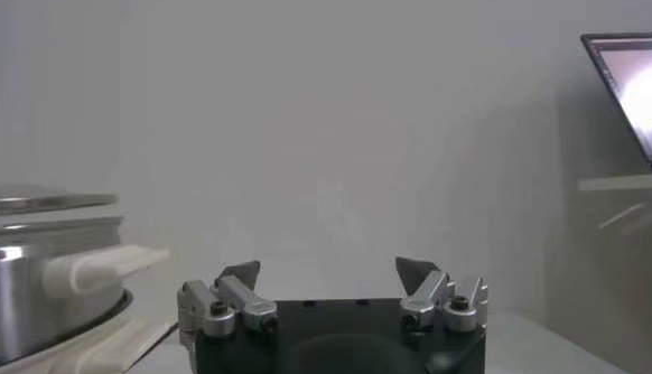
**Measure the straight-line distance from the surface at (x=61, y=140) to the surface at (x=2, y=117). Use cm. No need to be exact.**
Around 9 cm.

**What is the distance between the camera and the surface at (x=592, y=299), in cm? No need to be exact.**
Around 62 cm.

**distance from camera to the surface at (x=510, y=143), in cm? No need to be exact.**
Around 62 cm.

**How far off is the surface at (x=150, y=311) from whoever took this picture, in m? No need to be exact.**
Around 0.58 m.

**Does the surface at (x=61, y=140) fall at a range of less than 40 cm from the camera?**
Nope.

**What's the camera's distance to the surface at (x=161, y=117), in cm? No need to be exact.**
Around 59 cm.

